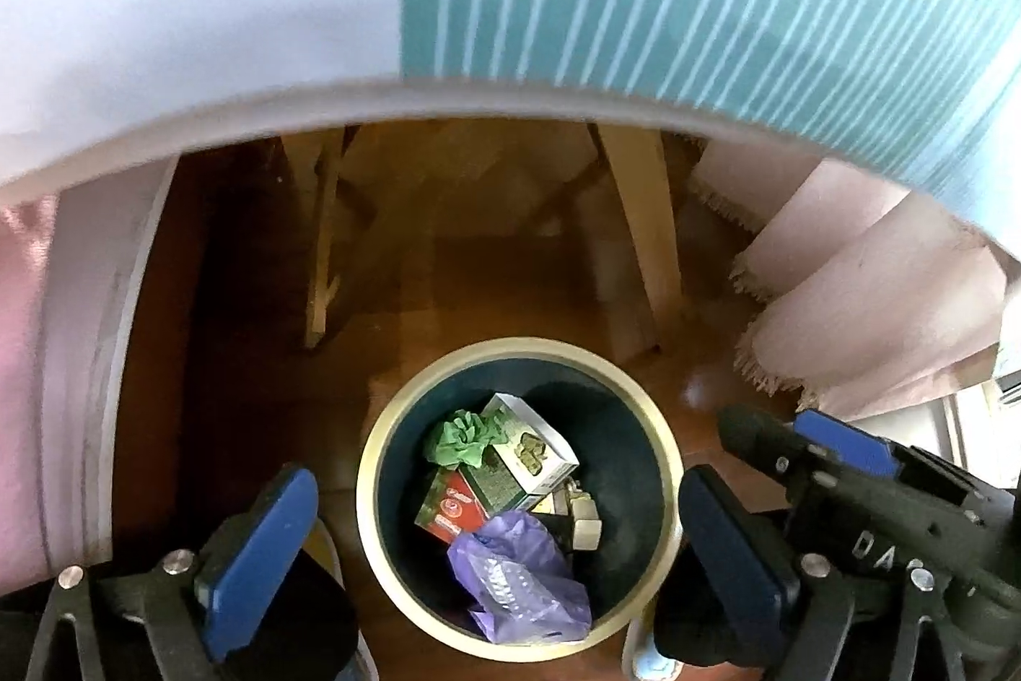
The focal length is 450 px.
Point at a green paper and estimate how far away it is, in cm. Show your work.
Position in the image: (464, 437)
Endpoints: (437, 465), (493, 415)
Span in pixels = √((493 − 437)² + (465 − 415)²) = 75 px
Real span ≈ 6.7 cm
Depth = focal length × real span ÷ span in pixels = 450 × 6.7 ÷ 75 = 40.2 cm
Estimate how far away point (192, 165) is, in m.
0.383
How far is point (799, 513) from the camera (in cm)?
9.1
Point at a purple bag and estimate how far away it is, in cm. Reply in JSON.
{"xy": [508, 565], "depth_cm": 26.8}
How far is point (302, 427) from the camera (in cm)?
51.2
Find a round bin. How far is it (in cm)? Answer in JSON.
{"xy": [620, 437], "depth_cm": 36.2}
